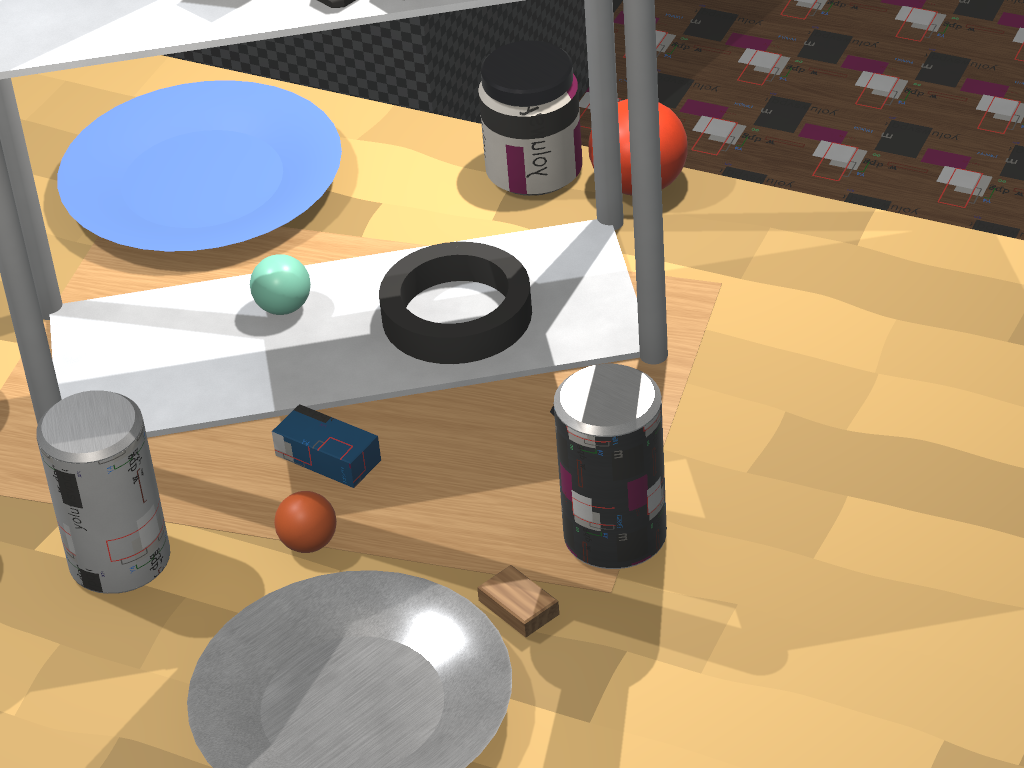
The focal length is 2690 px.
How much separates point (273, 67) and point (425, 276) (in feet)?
4.717

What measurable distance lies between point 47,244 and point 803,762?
673mm

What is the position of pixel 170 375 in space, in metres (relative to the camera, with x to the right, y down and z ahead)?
(-0.237, -0.006, 1.867)

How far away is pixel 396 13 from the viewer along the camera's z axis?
1.643 m

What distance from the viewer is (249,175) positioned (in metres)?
2.039

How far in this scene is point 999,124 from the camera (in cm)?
357.4

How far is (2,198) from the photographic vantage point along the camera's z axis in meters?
1.671

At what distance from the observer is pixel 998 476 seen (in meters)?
1.744

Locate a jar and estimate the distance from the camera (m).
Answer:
(530, 118), 1.950 m

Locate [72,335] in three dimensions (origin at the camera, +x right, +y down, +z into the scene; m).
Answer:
(-0.311, -0.034, 1.907)

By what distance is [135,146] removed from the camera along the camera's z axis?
6.799 ft

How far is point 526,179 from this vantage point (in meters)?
1.987

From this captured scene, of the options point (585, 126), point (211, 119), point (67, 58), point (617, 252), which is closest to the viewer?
point (67, 58)

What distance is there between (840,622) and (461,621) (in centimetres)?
23.3

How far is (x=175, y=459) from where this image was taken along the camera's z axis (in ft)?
5.936

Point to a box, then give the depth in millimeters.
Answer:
(326, 445), 1774 millimeters

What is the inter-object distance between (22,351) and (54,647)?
20.1 cm

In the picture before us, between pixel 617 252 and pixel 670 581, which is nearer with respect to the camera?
pixel 670 581

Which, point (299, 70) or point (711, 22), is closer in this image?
point (299, 70)
